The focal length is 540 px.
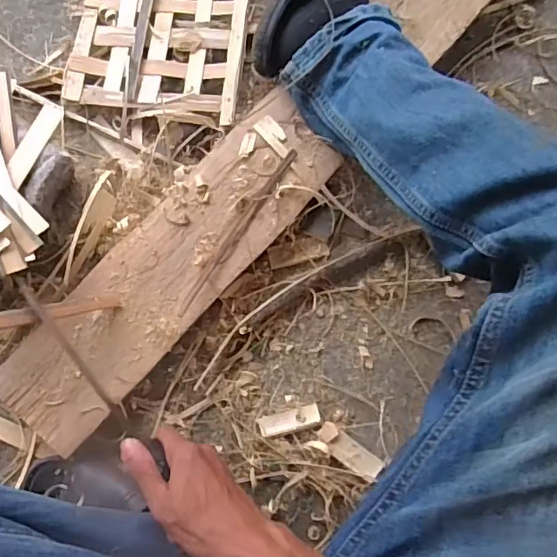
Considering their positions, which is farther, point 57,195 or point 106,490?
point 57,195

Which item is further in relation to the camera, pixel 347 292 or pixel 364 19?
pixel 347 292

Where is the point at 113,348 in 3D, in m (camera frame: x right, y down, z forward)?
(-0.186, 0.077, 0.587)

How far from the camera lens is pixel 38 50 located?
0.694 meters

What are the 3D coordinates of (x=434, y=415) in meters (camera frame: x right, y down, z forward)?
(0.117, 0.104, 0.439)

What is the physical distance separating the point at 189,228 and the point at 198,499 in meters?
0.301

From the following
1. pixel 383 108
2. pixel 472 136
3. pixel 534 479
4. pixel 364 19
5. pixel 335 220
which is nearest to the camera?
pixel 534 479

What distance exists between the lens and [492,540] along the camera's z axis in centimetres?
38.9

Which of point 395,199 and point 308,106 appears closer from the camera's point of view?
point 395,199

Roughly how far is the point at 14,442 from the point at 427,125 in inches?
21.99

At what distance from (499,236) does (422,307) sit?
251 millimetres

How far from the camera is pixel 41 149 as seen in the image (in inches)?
22.55

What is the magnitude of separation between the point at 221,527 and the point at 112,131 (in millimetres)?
480

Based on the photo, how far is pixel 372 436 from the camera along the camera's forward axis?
0.633m

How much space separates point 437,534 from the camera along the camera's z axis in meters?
0.401

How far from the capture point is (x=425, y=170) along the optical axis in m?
0.514

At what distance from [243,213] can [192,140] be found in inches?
5.04

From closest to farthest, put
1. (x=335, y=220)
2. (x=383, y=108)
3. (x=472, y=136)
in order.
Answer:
(x=472, y=136) → (x=383, y=108) → (x=335, y=220)

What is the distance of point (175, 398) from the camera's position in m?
0.626

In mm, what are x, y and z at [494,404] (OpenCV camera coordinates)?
(147, 87, 401)

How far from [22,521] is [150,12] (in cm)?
61.3

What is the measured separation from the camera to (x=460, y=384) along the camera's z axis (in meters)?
0.428

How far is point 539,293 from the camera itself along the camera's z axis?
0.395 m
